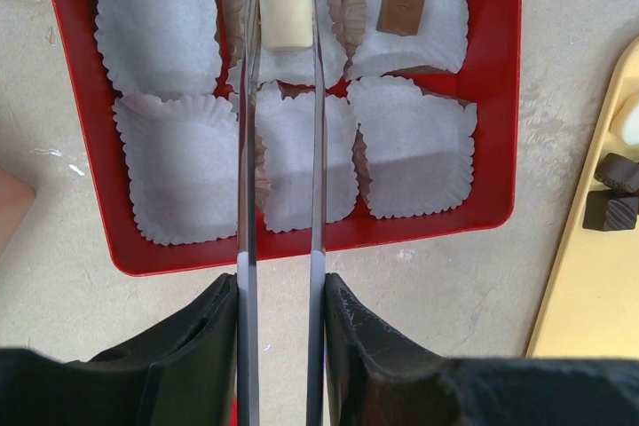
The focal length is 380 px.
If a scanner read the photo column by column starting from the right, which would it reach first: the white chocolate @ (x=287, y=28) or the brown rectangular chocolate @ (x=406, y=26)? The brown rectangular chocolate.
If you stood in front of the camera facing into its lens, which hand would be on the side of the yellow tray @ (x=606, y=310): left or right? Left.
